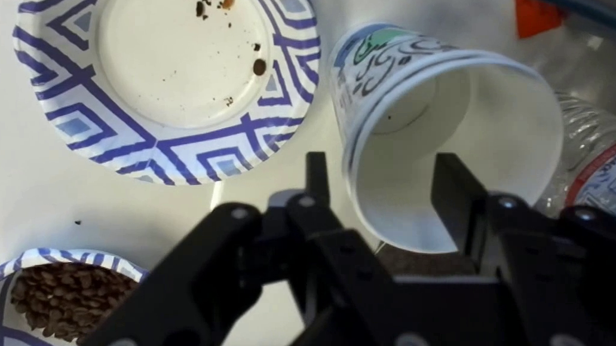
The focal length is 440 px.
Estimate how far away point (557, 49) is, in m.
0.296
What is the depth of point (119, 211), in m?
0.308
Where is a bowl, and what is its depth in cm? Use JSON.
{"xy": [171, 51], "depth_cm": 25.9}
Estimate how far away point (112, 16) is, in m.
0.244
